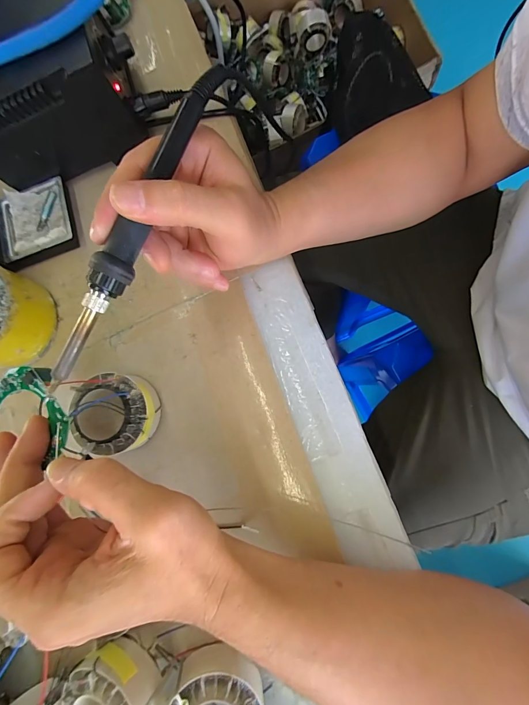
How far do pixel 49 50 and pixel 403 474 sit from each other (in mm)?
532

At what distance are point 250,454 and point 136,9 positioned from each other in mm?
477

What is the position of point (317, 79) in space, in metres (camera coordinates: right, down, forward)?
(0.112, -0.581, 0.700)

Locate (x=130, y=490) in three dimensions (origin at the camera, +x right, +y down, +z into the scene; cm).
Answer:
(-6.1, 6.3, 15.1)

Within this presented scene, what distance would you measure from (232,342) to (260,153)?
54.3cm

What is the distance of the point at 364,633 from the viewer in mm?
177

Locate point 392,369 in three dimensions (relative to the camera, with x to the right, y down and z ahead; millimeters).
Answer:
(214, 28, 550)

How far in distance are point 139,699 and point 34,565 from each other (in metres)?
0.146

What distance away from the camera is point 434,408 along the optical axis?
16.37 inches

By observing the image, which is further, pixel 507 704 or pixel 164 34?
pixel 164 34

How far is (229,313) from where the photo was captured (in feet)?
0.947

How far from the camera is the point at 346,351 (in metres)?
1.063

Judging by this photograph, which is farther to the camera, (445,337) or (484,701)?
(445,337)

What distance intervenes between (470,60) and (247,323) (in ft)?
6.874

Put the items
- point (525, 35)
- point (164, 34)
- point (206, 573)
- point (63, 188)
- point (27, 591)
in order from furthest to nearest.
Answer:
point (164, 34), point (63, 188), point (525, 35), point (206, 573), point (27, 591)

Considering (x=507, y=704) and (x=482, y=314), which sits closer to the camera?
(x=507, y=704)

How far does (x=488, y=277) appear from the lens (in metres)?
0.385

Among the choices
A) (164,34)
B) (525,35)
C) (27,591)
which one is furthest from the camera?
(164,34)

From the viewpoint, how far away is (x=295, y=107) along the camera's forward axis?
0.678 m

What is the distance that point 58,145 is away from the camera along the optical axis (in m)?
0.293

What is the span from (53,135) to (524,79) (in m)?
0.368

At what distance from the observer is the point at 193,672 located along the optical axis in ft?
0.724

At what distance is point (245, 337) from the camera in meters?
0.285
